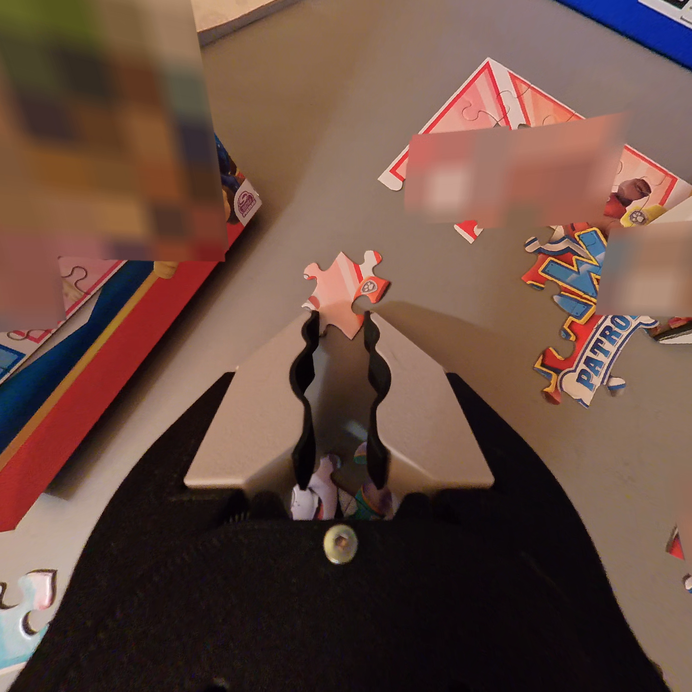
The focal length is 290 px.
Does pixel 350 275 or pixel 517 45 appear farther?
pixel 517 45

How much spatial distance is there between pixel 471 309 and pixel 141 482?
15.5 centimetres

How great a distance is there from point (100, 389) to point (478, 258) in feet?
0.639

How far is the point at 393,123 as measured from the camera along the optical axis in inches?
7.00

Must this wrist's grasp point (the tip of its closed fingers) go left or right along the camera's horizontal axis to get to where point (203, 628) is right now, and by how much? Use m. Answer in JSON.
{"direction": "left", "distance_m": 0.020}

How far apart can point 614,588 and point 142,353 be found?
0.793 ft

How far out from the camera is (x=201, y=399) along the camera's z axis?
8.5 centimetres

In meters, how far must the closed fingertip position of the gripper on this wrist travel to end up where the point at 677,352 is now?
0.179

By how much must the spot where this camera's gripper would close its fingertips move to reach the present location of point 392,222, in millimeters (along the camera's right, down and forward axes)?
(27, -56, 13)

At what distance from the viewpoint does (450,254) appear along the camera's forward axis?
6.42 inches

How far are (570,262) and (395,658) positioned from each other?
0.195 metres

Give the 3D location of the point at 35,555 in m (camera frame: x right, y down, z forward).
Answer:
(-0.139, 0.094, 0.130)

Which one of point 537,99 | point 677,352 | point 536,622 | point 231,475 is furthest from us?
point 537,99

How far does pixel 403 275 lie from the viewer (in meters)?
0.160

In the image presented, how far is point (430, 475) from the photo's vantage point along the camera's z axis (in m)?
0.065

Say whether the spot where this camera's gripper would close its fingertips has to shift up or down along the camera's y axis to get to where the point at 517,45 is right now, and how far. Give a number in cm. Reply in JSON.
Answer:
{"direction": "up", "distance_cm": 18.4}

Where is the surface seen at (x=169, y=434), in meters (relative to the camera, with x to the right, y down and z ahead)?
(-0.045, 0.023, 0.074)

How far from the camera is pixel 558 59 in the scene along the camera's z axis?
19.1 centimetres

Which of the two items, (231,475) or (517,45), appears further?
(517,45)

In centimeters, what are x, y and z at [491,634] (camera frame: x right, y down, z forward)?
(2.0, 4.1, 4.1)

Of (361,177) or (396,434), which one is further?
(361,177)

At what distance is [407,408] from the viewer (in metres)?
0.082

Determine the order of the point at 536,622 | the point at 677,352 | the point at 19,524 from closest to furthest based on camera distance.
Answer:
the point at 536,622
the point at 19,524
the point at 677,352

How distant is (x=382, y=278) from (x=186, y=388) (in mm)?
116

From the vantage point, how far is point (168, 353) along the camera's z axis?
0.486ft

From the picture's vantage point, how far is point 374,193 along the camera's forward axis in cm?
16.9

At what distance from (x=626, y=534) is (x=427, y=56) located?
293 millimetres
